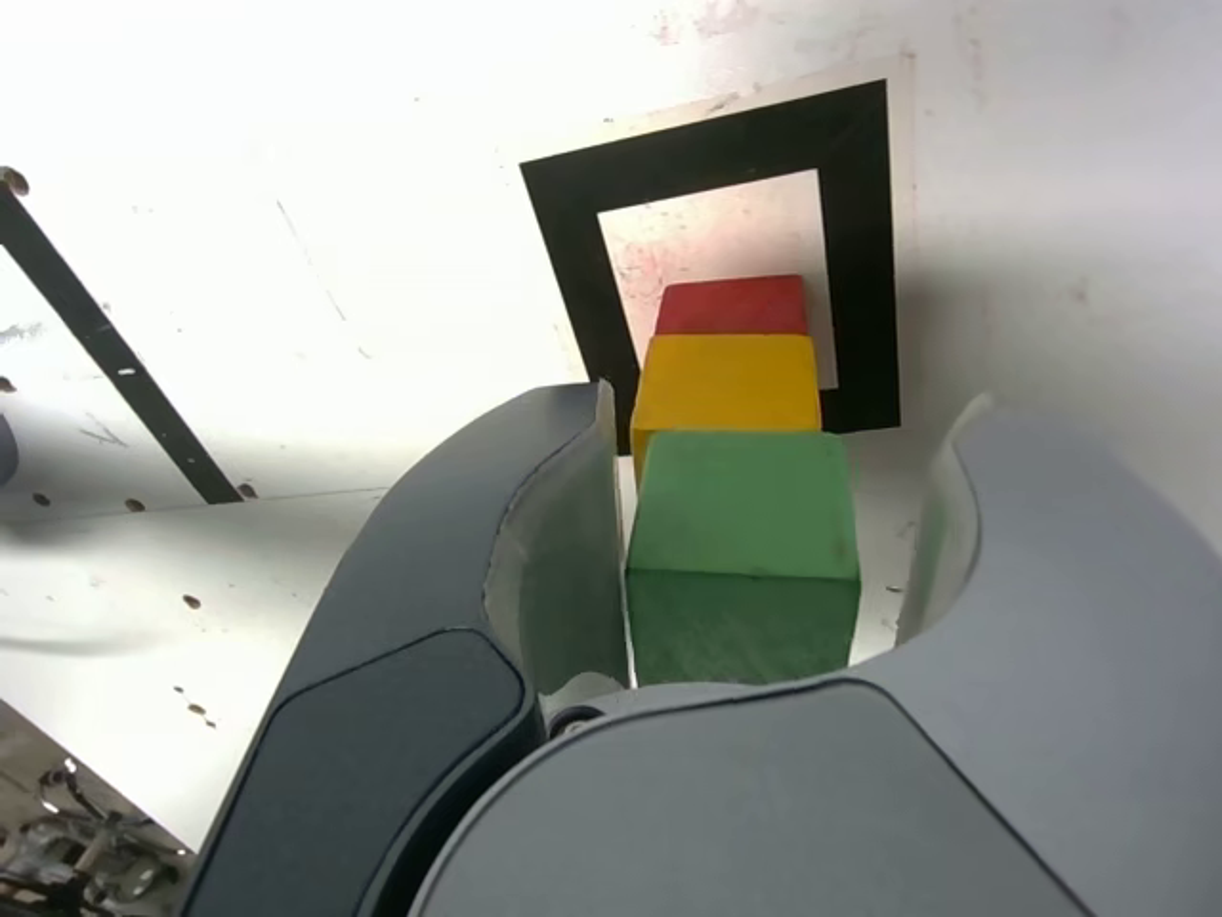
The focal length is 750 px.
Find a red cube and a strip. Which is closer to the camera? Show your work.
Red cube: pixel (732, 306), depth ≈ 20.4 cm
Strip: pixel (96, 342), depth ≈ 27.8 cm
Comparison: 20.4 < 27.8
Closer to the camera: red cube
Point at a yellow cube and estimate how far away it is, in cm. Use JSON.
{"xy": [726, 383], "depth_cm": 17.0}
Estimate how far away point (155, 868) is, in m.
2.746
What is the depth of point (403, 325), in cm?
24.9
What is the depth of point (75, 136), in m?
0.226
